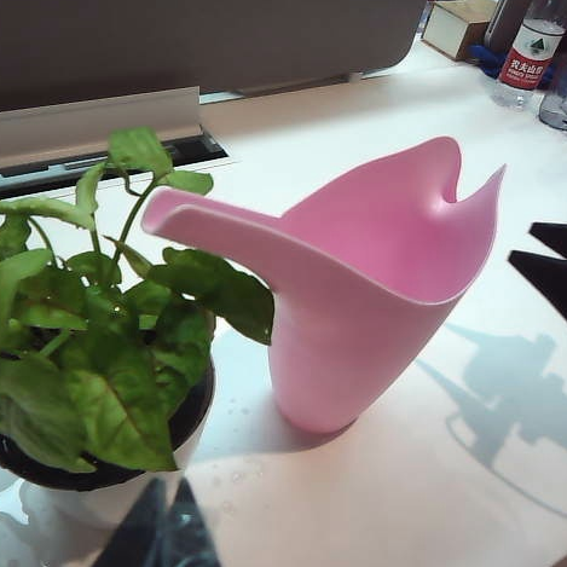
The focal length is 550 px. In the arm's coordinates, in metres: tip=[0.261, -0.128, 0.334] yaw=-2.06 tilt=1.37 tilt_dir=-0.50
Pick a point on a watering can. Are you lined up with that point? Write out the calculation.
Watering can: pixel (371, 304)
Spot straight below the gripper: below the picture
Offset right in the picture: about 0.094 m
Offset up in the picture: about 0.172 m
Picture right, in the arm's axes = (cos(yaw), sin(yaw)) = (cos(-2.06), sin(-2.06)) = (-0.470, -0.883)
Picture up, in the arm's axes = (-sin(yaw), cos(yaw)) = (0.883, -0.470)
Move = offset right * picture right + offset up * picture up = 0.094 * (-0.470, -0.883) + 0.172 * (0.883, -0.470) = (0.108, -0.164) m
Target = tip + move = (0.261, -0.128) + (0.108, -0.164) = (0.369, -0.292) m
Distance to move = sqrt(0.108^2 + (-0.164)^2) = 0.196 m
Lined up (within 0.02 m)? 0.196 >= 0.02, so no
